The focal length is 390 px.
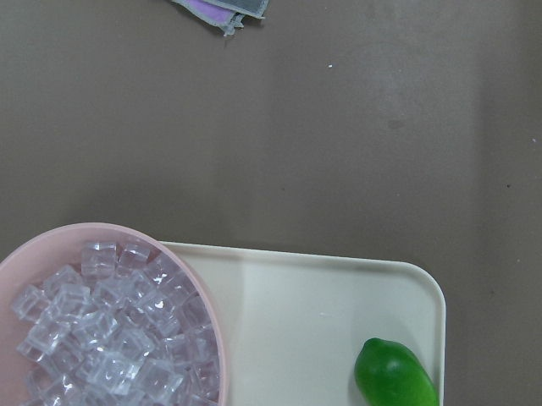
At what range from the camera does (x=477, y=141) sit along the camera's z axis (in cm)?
32.8

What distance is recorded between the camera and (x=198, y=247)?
35.5cm

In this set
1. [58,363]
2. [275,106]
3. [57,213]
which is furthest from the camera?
[57,213]

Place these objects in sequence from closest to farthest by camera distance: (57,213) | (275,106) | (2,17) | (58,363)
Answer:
(58,363)
(275,106)
(57,213)
(2,17)

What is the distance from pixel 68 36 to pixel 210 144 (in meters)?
0.212

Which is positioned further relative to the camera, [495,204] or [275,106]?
[275,106]

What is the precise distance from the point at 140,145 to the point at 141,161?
1.6 centimetres

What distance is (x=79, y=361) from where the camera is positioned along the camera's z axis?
29.8 centimetres

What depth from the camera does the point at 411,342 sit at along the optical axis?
311 mm

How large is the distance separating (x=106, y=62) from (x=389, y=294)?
1.187ft

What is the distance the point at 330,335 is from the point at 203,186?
17.4cm

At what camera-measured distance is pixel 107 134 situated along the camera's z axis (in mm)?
397

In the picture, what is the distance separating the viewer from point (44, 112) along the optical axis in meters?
0.416

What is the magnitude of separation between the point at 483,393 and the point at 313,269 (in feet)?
0.522

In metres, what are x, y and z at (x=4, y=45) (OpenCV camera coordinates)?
(-0.303, -0.177, 0.440)

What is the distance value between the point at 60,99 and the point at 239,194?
8.89 inches

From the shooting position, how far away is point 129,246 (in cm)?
30.4

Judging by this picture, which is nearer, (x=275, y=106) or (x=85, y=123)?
(x=275, y=106)

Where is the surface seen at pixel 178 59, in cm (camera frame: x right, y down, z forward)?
(-9.5, -14.4, 39.5)

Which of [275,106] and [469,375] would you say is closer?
[469,375]

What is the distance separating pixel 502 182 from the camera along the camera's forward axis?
32.0 centimetres

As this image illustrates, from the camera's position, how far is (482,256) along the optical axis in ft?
1.030

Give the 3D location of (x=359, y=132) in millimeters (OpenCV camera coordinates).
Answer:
(78, -62, 349)
